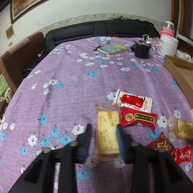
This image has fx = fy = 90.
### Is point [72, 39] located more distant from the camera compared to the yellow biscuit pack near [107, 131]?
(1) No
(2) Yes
2

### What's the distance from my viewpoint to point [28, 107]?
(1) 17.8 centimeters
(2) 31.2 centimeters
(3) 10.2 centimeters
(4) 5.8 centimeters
1

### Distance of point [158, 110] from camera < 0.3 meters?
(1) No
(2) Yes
2

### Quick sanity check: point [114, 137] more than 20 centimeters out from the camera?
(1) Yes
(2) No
2

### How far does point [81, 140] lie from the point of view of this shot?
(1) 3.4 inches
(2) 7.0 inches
1

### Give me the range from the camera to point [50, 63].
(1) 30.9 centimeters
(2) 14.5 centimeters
1

